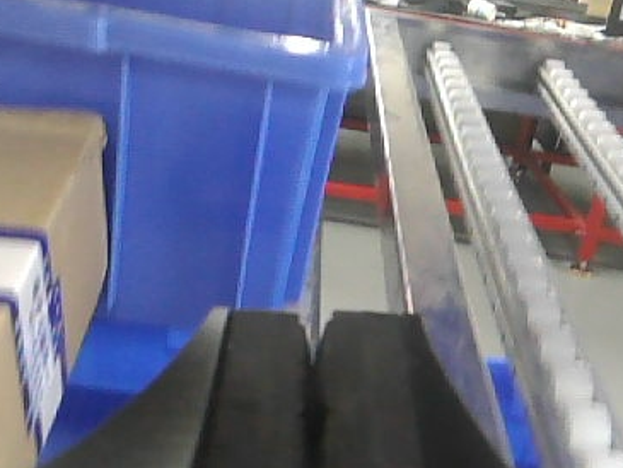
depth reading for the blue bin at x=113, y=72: 0.369 m.
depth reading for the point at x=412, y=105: 0.758 m.
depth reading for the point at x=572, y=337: 0.511 m.
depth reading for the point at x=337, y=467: 0.086 m.
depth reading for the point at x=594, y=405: 0.447 m.
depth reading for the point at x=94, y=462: 0.081 m.
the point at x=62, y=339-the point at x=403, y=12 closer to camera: The point at x=62, y=339.
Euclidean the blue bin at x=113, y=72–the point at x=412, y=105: 0.429 m.
